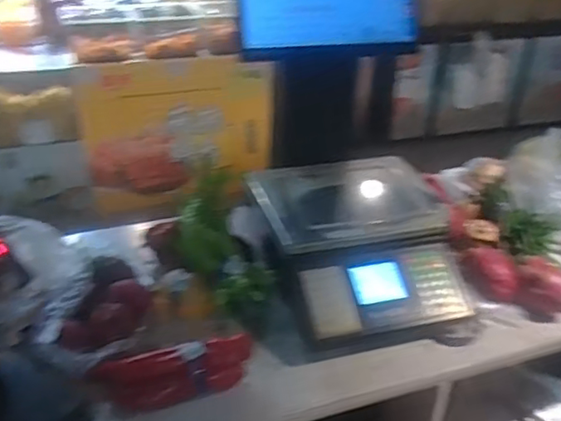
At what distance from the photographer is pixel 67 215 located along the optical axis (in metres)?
2.675

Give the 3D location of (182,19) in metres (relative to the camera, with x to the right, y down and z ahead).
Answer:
(-0.421, -0.816, 2.613)

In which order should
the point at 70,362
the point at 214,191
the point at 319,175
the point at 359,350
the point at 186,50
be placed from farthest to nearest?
the point at 186,50 → the point at 319,175 → the point at 214,191 → the point at 359,350 → the point at 70,362

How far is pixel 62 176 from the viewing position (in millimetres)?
2610

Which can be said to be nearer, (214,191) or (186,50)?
(214,191)

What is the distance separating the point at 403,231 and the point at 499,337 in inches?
10.35

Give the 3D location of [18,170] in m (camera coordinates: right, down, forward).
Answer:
(-1.102, -0.167, 2.539)

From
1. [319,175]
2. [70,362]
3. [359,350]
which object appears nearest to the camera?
[70,362]

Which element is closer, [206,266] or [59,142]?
[206,266]

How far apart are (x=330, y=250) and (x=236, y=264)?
6.95 inches

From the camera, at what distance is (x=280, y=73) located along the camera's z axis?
6.145 feet

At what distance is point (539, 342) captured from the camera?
43.55 inches

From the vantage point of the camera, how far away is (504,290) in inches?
42.78

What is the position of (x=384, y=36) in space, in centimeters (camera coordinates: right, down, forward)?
(20.2, -33.8, 118.0)

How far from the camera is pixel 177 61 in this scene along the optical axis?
254.7 cm

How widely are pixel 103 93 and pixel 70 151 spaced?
0.307 meters

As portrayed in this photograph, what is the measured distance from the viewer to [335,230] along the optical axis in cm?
107.9

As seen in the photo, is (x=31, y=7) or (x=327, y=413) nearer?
(x=327, y=413)

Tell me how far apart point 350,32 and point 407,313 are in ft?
1.772

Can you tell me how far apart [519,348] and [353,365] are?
0.341 meters

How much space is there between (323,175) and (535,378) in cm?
68.2

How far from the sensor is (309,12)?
1123 millimetres

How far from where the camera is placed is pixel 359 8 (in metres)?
1.151
